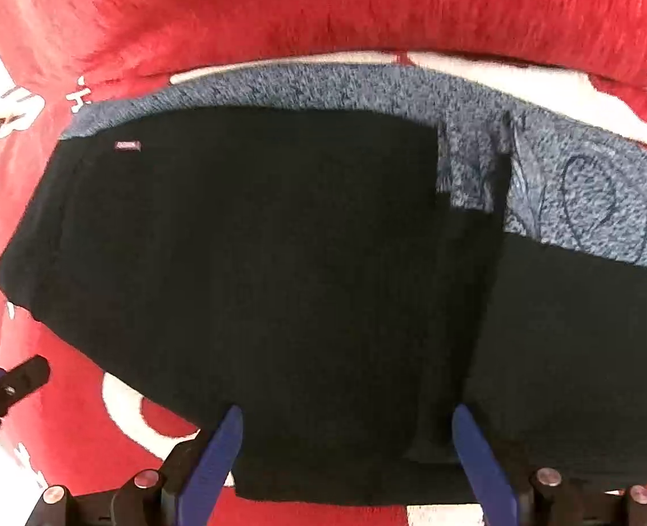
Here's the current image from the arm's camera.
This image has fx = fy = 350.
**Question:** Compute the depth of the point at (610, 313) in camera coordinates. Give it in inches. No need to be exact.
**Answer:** 5

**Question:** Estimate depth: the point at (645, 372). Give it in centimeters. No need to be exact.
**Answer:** 11

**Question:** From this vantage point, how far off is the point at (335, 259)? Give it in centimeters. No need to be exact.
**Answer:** 17

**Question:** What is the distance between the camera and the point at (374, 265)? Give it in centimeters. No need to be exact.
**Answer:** 17

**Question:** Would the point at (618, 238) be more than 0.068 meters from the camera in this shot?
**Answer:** yep

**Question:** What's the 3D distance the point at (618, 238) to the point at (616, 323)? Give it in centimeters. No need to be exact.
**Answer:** 4

